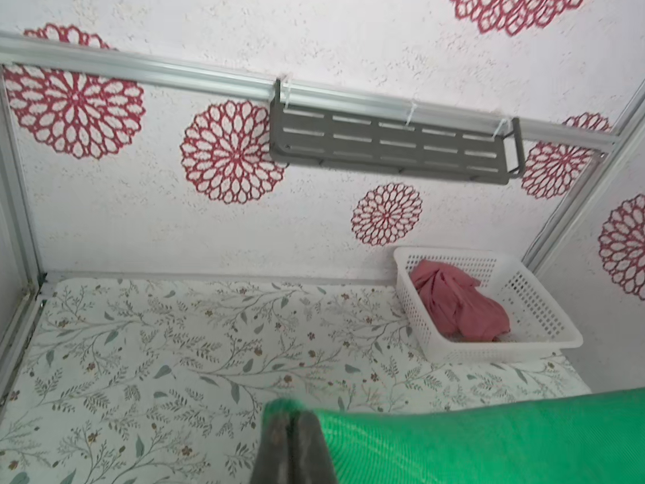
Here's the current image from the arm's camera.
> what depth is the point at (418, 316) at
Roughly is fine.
83 cm
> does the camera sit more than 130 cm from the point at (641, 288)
No
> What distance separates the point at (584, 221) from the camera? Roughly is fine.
98 cm
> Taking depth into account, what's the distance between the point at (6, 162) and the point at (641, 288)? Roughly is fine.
124 cm
